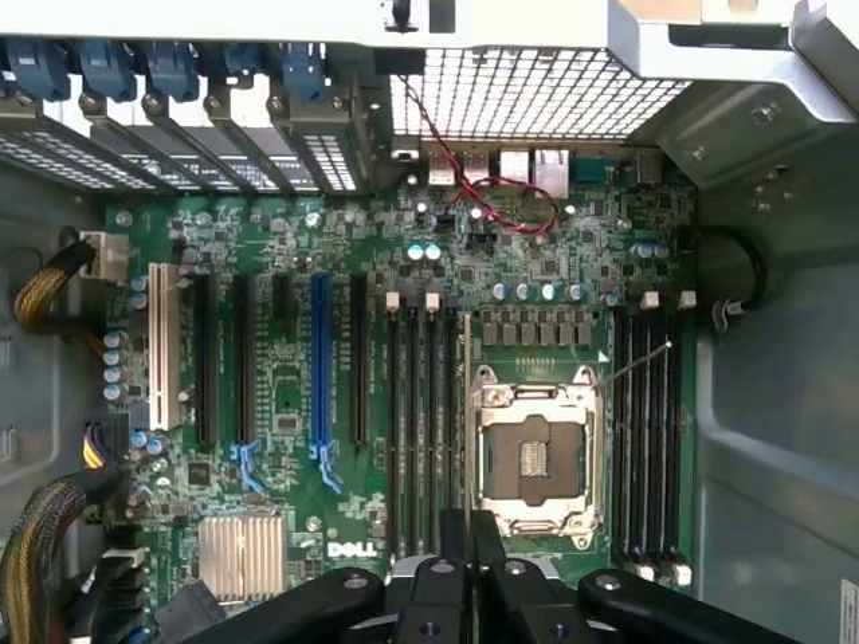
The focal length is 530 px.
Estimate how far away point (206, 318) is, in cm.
28.0
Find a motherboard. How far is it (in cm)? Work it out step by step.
Position in the image: (336, 369)
Endpoints: (109, 405), (693, 377)
Size in the image = √((693 − 109)² + (405 − 377)²) = 585 px
Real size ≈ 32.2 cm
Depth = focal length × real size / size in the image = 530 × 32.2 / 585 = 29.2 cm
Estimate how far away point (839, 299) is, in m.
0.196
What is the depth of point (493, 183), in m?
0.275
